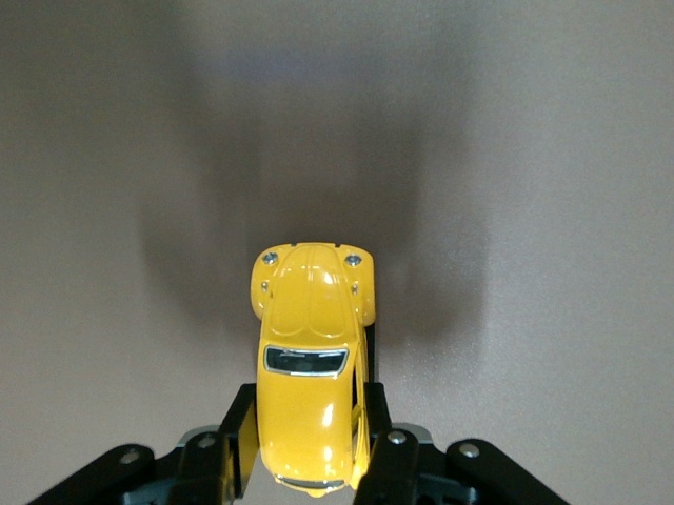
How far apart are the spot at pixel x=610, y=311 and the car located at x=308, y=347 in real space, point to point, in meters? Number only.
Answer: 0.111
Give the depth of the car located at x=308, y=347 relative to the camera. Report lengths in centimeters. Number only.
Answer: 12.7
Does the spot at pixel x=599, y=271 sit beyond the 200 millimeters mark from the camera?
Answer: No
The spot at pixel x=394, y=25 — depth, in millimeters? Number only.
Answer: 138
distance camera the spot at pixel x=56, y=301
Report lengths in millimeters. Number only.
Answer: 175
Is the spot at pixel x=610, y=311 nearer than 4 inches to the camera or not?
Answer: No
